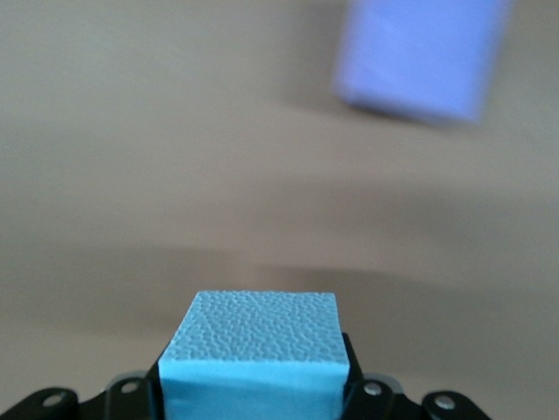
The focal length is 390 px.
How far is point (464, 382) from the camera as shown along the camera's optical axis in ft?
0.84

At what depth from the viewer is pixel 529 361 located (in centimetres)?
25.3

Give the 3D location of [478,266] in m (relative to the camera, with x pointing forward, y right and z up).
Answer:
(0.243, 0.126, -0.036)

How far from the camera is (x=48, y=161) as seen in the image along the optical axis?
241 mm

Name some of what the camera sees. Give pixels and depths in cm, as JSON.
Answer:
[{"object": "blue block", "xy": [253, 365], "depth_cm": 11.6}]

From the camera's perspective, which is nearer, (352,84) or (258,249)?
(352,84)

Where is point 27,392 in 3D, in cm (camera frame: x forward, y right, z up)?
(27.0, -17.3, -12.5)

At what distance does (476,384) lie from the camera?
258 mm

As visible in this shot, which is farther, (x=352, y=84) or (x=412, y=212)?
(x=412, y=212)

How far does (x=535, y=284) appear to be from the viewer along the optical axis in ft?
0.80

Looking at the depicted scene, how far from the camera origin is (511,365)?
0.833ft

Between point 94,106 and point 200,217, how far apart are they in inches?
3.58

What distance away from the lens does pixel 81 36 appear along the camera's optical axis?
227 millimetres

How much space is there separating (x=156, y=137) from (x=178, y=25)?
65 millimetres

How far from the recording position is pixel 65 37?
22.7 centimetres

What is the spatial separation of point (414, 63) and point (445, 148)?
81 millimetres

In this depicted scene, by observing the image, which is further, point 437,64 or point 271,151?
point 271,151

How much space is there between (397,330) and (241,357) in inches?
6.48
